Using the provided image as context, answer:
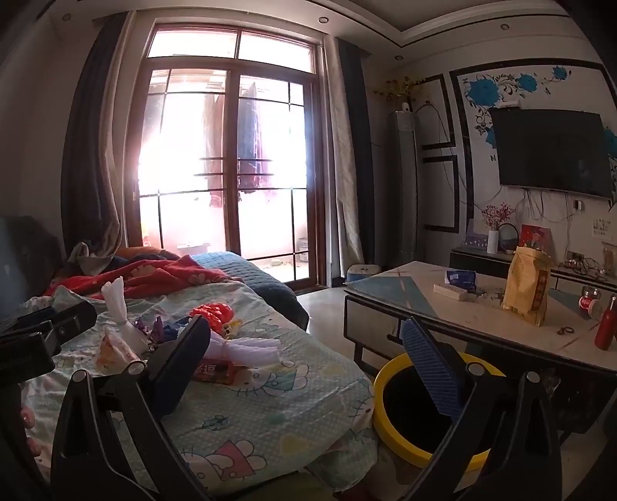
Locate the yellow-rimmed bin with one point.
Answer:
(390, 420)

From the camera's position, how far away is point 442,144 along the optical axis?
202.4cm

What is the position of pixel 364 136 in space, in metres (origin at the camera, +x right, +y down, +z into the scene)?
(0.564, -1.141, 2.058)

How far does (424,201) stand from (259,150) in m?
1.791

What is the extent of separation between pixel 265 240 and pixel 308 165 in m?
0.815

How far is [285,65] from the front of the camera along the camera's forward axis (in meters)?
1.837

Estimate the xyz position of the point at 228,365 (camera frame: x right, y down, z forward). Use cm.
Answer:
(-10.6, 15.1, 28.2)

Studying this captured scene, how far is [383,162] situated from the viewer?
2269mm

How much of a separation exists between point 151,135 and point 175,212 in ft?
2.184

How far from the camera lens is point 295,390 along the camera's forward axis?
269 millimetres

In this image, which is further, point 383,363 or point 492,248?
point 492,248

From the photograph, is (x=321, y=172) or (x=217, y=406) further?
(x=321, y=172)

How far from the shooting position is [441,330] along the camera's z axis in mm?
683

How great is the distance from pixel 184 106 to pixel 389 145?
2011mm

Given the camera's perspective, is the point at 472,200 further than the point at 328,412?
Yes

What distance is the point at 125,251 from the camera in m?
1.199

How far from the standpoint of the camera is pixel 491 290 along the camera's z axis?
0.844 m

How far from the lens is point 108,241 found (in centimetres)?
103.8
